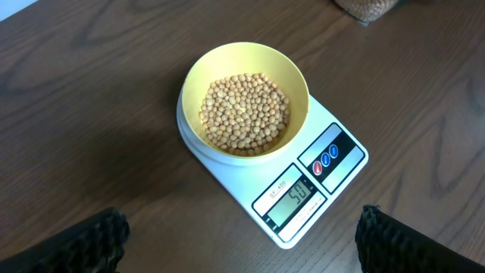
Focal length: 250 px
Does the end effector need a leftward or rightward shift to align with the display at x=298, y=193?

right

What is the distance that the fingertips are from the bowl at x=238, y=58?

209 millimeters

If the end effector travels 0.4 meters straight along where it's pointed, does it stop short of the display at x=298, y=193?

no

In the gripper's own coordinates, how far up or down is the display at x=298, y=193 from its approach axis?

down: 103 millimeters

